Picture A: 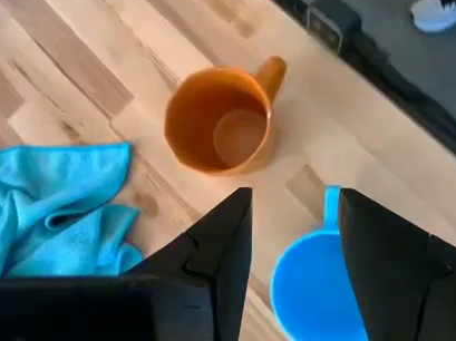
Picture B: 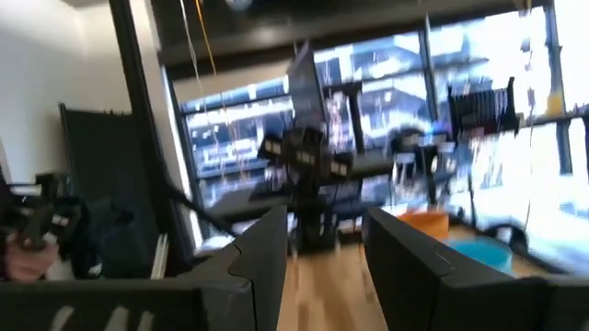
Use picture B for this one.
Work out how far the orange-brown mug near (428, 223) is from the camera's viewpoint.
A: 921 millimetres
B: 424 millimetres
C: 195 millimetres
B: 424 millimetres
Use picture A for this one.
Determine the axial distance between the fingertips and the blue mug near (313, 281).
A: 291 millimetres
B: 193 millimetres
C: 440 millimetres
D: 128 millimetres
D: 128 millimetres
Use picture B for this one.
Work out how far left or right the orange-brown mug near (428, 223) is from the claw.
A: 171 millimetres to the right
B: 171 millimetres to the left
A: 171 millimetres to the right
